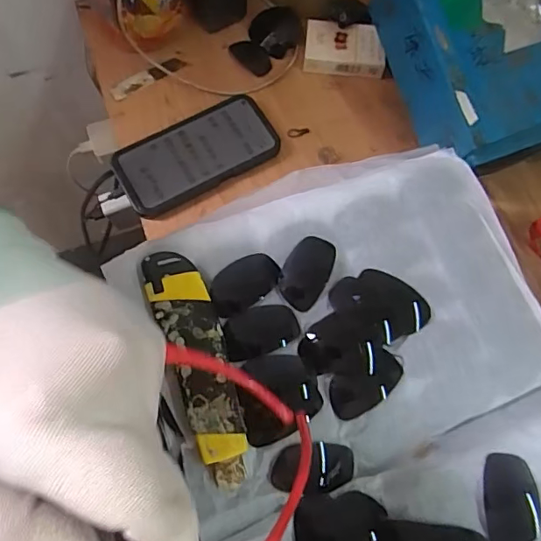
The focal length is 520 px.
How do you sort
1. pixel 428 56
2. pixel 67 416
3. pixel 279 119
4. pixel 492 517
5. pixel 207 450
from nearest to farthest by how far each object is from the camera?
pixel 67 416
pixel 207 450
pixel 492 517
pixel 428 56
pixel 279 119

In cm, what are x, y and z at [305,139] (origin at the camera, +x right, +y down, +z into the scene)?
(3.7, -14.2, 55.9)

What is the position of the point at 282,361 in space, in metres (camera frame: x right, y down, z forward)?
(0.008, 0.061, 0.348)

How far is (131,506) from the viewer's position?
0.141 m

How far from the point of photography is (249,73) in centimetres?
58.6

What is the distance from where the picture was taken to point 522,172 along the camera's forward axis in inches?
21.40

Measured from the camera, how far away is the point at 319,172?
43.4 cm

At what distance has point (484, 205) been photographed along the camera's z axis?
1.295 ft

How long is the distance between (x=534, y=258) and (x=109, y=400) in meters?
0.484

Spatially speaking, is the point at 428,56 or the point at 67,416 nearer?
the point at 67,416

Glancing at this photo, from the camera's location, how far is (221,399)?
0.327 metres

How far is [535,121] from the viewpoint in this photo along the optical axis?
463mm

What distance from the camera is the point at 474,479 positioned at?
327 mm

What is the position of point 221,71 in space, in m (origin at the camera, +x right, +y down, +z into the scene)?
(-0.056, -0.229, 0.592)

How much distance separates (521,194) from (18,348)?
523mm

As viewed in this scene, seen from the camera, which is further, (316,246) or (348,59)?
(348,59)

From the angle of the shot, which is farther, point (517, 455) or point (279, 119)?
point (279, 119)

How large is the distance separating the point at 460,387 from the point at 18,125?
71.6cm

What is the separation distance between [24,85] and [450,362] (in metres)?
0.672

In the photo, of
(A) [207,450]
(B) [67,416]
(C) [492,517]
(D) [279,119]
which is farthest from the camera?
(D) [279,119]

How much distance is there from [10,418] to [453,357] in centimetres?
29.5

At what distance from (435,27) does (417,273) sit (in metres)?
0.230

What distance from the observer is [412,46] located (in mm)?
476
